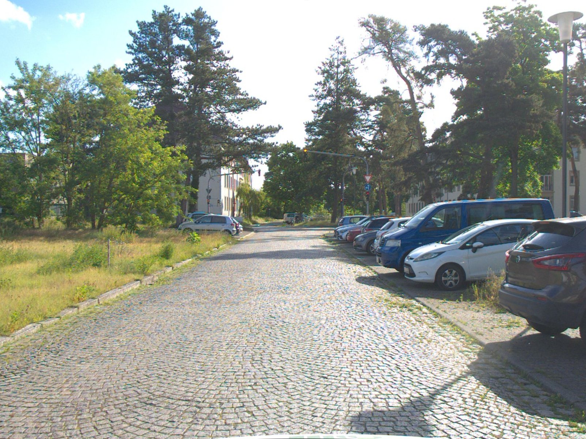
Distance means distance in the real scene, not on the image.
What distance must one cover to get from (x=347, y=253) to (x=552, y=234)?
59.9ft

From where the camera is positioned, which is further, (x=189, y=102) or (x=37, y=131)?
(x=189, y=102)

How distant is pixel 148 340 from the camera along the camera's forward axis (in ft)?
24.6

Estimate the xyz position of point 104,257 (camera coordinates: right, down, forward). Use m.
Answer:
(-4.92, 0.94, 15.50)

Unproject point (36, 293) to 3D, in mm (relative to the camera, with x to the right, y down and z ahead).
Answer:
(-4758, 1317, 11088)

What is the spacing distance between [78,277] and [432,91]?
1270 inches

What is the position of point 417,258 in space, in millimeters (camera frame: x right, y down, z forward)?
(2821, 835, 13355)

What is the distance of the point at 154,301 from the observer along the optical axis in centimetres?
1111

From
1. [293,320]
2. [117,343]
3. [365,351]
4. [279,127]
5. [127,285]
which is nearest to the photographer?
[365,351]

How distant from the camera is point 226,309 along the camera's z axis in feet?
32.2

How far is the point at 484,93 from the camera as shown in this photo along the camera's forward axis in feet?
134

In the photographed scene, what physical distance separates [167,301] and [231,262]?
8.73m

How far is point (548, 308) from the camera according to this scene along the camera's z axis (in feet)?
22.0

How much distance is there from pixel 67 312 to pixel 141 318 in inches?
57.2

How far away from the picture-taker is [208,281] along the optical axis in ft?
46.9

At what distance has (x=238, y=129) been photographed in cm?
6234

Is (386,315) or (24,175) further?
(24,175)

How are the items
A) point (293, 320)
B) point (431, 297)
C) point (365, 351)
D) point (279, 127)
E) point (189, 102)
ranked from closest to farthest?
point (365, 351), point (293, 320), point (431, 297), point (189, 102), point (279, 127)

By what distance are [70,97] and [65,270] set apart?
24.7m

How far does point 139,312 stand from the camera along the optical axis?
9.83m

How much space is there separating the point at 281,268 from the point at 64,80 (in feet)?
89.0

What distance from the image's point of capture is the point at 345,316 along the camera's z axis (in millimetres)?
9033

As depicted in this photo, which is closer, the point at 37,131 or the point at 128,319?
the point at 128,319
